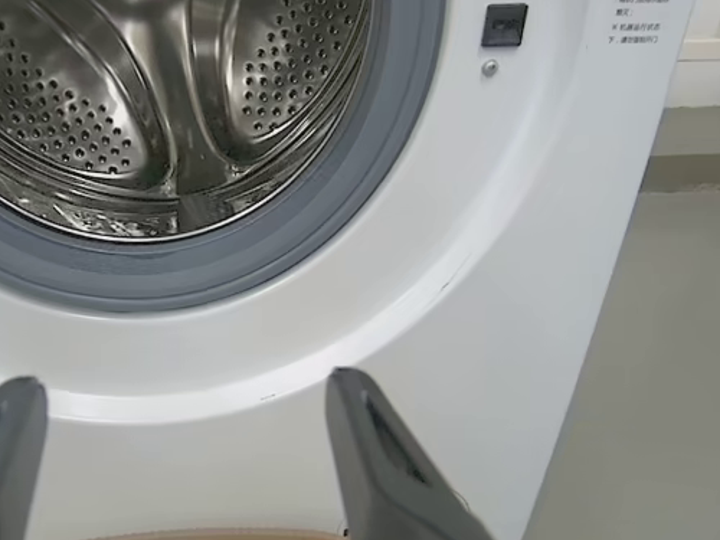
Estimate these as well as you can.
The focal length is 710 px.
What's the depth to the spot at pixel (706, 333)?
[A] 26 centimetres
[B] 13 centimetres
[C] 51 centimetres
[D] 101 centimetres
[D]
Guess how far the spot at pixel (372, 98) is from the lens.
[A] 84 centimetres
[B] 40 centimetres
[B]
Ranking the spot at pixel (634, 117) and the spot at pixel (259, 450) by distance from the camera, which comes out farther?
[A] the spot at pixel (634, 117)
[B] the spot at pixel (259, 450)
[B]
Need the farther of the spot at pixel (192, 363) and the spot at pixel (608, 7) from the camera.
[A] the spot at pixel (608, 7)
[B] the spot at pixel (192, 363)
[B]
